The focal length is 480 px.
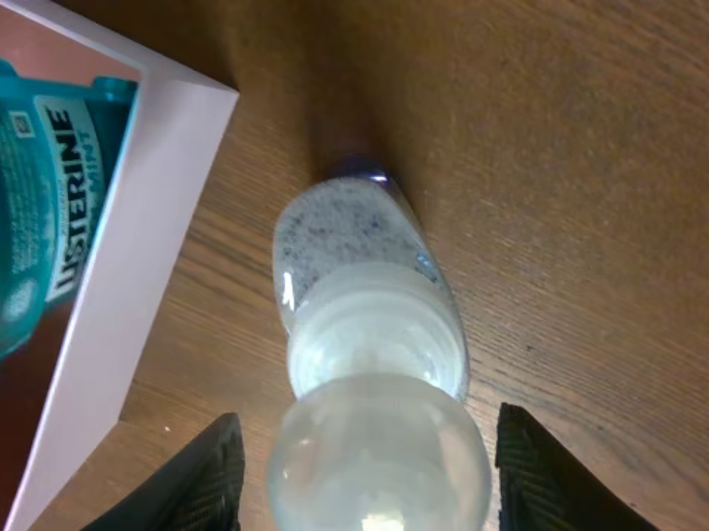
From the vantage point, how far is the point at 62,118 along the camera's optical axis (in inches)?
5.07

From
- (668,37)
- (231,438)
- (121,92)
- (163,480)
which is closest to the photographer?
(163,480)

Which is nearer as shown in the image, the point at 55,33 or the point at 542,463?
the point at 542,463

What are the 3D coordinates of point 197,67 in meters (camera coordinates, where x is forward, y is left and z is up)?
(0.209, 0.069, 0.087)

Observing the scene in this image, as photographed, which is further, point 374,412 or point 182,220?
point 182,220

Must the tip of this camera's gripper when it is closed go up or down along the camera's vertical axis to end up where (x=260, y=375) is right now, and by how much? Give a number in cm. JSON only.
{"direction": "down", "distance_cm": 2.3}

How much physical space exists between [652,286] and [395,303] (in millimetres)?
189

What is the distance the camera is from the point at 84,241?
141 millimetres

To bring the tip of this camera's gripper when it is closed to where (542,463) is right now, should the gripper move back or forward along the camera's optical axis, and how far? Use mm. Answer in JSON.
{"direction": "back", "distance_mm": 23}

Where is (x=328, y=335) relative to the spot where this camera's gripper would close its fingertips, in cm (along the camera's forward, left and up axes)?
(0.8, 0.5, 1.9)

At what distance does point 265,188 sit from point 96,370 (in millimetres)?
105

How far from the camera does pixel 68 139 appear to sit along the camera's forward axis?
0.129m

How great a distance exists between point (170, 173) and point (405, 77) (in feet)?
0.353

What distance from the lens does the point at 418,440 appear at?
0.069 m

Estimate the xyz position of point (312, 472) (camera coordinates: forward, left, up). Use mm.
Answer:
(68, 6, -30)

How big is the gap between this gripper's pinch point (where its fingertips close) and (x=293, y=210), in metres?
0.062

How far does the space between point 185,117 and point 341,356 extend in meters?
0.108

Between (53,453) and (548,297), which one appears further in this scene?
(548,297)

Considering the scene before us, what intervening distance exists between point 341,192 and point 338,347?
1.74 inches

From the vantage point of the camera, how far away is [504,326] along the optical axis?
0.241 meters

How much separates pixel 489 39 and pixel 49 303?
0.193m

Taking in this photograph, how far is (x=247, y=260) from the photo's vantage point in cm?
23.4

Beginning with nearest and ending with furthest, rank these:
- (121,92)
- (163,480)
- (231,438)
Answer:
1. (163,480)
2. (231,438)
3. (121,92)

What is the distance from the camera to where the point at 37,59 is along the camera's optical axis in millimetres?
210

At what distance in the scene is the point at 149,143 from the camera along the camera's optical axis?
14.4 cm

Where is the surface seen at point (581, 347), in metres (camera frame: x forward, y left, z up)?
(0.243, -0.115, -0.042)

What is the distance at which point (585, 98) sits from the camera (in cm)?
21.0
